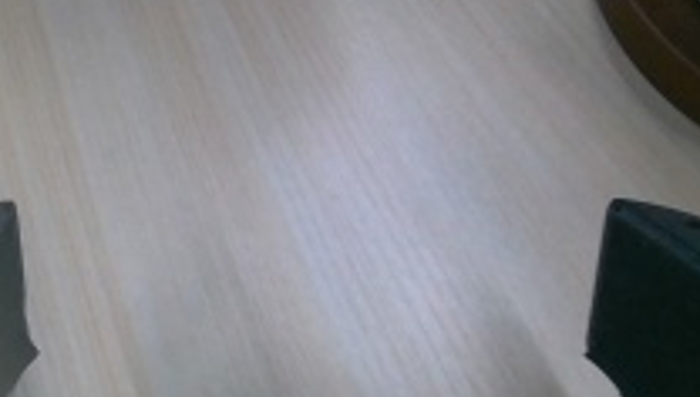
Check whether the distance from the camera to the surface at <597, 1> exceeds 0.4 metres.
a. No
b. Yes
=> a
Need depth of the surface at <361, 193> from the camera.
a. 0.139 metres
b. 0.241 metres
=> a
Is the camera more than 0.073 metres away from the surface at <519, 48>?
a. No
b. Yes
=> b
